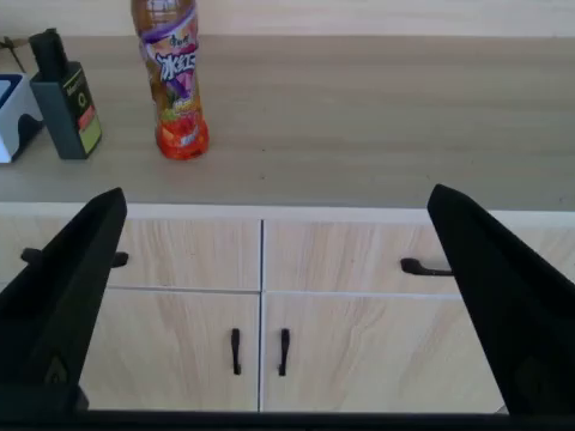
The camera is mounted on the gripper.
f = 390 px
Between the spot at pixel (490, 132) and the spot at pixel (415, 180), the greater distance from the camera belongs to the spot at pixel (490, 132).
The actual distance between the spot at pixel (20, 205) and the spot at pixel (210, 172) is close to 0.214 m.
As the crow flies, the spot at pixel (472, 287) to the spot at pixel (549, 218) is 0.402 m.
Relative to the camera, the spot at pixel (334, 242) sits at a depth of 0.445 m.
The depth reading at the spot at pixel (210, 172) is 0.455 m.
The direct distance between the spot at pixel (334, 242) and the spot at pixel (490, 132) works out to 0.276 m.
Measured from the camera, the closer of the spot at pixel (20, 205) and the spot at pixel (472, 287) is the spot at pixel (472, 287).
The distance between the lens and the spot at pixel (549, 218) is 0.437 m.
